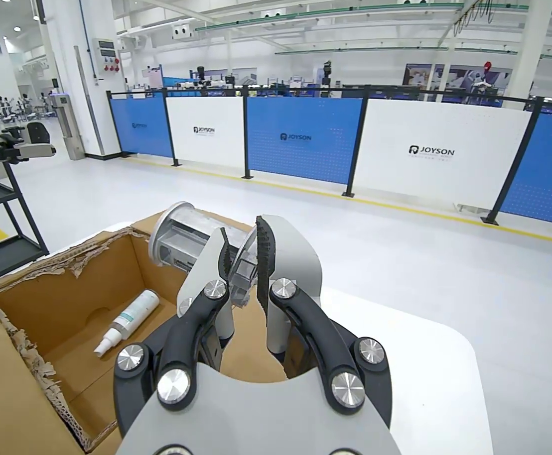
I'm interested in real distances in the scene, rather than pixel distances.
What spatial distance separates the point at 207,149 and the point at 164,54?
4609 mm

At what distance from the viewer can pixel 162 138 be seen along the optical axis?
3.800 m

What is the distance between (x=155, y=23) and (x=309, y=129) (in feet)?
17.596

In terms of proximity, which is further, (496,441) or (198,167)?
(198,167)

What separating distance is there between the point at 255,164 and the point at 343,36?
156.59 inches

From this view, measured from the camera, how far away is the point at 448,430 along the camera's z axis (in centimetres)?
32.5

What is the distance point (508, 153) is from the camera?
2.199 m

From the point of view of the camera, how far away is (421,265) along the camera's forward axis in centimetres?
180.5

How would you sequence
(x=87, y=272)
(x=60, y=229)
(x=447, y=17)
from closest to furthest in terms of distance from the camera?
(x=87, y=272), (x=60, y=229), (x=447, y=17)

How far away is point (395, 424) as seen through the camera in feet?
1.086

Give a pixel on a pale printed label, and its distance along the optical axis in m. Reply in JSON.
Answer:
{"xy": [127, 320], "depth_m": 0.414}

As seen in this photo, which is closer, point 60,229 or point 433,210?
point 60,229

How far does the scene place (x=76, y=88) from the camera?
11.600 ft

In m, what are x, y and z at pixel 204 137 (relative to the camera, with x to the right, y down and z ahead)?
(-1.116, -1.293, 3.555)

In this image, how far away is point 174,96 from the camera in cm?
342.0

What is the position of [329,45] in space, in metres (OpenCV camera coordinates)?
(1.081, -3.877, 5.163)

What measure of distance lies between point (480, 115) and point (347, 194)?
146.0 centimetres

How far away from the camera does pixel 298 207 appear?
2.628 metres

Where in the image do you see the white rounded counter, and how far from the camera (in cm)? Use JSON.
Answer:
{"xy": [414, 357], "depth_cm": 42.2}

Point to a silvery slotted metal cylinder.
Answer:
(185,236)
